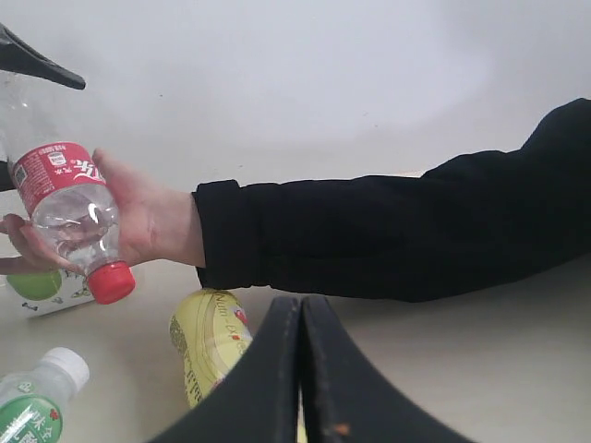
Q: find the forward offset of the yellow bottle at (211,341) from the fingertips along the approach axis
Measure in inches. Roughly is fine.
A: 7
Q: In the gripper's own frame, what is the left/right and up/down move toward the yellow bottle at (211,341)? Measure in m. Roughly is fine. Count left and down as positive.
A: 0.06, 0.14
